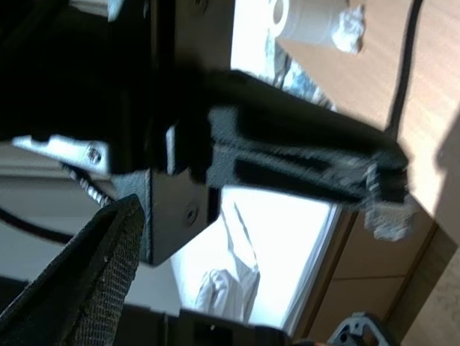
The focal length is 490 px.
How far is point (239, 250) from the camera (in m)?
1.677
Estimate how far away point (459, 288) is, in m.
1.404
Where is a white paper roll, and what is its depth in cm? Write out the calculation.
Pixel: (305, 9)
Endpoints: (270, 7), (339, 23)
Span in pixels = √((339 − 270)² + (23 − 7)²) = 71 px
Actual span ≈ 9.2 cm
Distance from the camera = focal length × actual span / span in pixels = 490 × 9.2 / 71 = 63.5 cm
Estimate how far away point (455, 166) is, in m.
0.478
